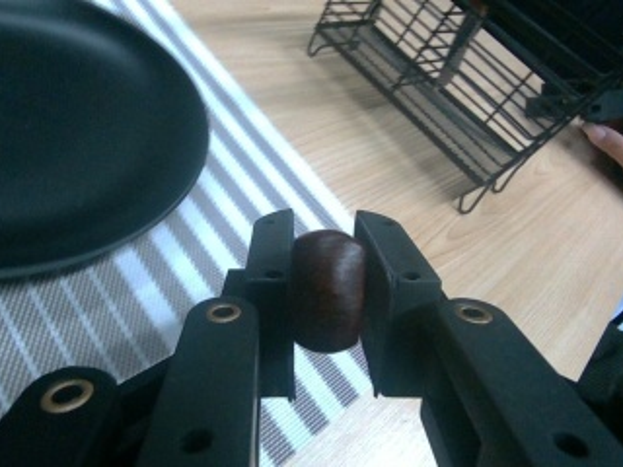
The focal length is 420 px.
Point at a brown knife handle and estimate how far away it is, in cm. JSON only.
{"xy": [328, 290], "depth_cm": 8.5}
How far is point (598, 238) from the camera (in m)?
0.402
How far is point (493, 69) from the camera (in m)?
0.530
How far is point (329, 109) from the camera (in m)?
0.355
